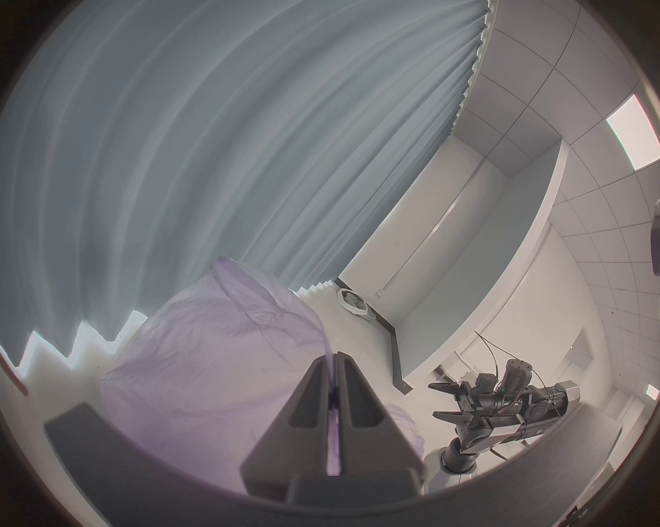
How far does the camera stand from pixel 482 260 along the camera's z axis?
1.370 metres

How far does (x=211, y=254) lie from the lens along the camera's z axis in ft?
1.791

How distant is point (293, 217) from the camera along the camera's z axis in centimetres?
71.4

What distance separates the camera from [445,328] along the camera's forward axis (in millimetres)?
1228

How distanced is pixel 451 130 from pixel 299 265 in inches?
101.69

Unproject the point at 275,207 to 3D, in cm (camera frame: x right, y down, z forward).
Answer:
(-17.7, -18.3, 56.0)

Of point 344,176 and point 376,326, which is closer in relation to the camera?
point 344,176

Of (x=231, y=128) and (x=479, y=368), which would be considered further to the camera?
(x=479, y=368)

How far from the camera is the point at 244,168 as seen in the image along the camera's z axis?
0.357 m

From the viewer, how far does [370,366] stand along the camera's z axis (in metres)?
1.207

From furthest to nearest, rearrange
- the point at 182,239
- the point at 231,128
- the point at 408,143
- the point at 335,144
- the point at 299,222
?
the point at 408,143
the point at 299,222
the point at 335,144
the point at 182,239
the point at 231,128

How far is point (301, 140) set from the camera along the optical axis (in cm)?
49.0

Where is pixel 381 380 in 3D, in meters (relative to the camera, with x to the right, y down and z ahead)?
(0.373, 0.849, 1.132)

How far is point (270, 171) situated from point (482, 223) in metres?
2.528

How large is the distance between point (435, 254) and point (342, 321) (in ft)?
4.647

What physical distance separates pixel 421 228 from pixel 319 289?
1.421m

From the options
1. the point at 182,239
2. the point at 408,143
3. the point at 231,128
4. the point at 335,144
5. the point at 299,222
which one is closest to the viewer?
the point at 231,128

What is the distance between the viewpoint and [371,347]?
1490 millimetres

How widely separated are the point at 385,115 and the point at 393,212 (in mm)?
1524

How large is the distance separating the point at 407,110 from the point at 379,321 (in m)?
2.130

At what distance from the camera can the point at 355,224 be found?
1351 millimetres

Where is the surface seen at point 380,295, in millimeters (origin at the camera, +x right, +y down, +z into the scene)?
(635, 396, 2191)

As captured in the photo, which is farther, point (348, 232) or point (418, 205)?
point (418, 205)
